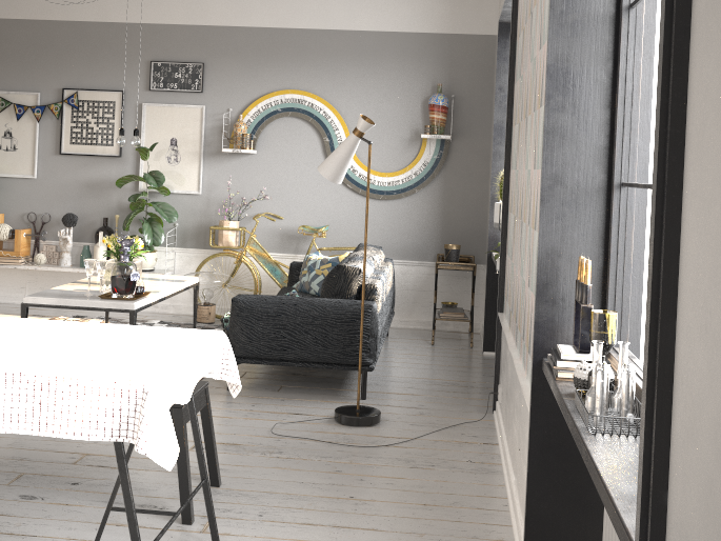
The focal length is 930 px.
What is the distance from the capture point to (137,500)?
3953 millimetres

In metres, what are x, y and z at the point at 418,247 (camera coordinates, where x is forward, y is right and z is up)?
(8.29, 0.51, 0.20)

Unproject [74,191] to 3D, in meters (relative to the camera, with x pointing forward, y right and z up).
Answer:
(8.54, -2.63, 0.73)

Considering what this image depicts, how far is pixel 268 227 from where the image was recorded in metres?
8.40

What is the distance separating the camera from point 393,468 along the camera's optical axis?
4497mm

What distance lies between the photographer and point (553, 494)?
3.24m

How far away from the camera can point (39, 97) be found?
846 cm

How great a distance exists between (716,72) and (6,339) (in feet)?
8.52

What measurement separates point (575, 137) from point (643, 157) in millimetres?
235

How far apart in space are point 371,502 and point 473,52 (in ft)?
16.5

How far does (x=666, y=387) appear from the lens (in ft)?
4.55

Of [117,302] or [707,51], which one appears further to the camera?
[117,302]

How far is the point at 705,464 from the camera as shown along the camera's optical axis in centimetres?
121

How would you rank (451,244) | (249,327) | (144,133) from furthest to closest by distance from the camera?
(144,133) > (451,244) > (249,327)

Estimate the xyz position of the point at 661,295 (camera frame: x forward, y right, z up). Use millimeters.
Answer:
(1372, 441, -35)

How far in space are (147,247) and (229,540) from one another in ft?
16.3

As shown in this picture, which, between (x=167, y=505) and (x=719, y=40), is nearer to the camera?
(x=719, y=40)

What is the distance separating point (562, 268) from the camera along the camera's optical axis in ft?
10.4

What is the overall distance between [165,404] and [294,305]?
3.01 metres

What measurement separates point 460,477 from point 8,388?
233 cm

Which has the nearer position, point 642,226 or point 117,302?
point 642,226

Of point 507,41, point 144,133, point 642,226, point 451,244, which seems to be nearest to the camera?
point 642,226

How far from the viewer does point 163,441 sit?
2.69 m
